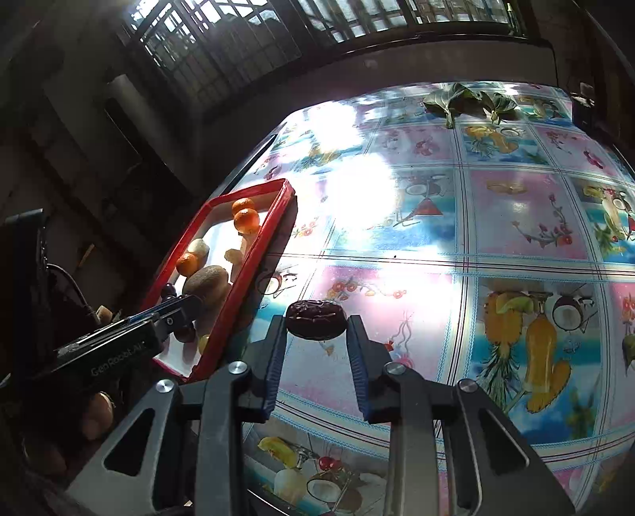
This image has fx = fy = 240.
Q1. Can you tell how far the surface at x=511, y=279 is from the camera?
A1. About 147mm.

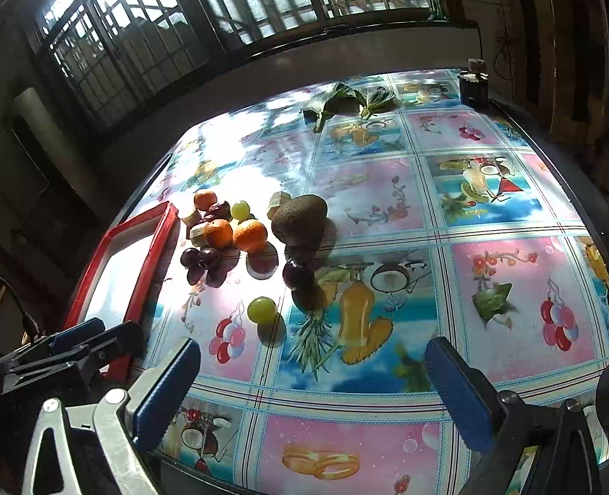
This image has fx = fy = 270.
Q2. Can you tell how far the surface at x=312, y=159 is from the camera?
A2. About 363mm.

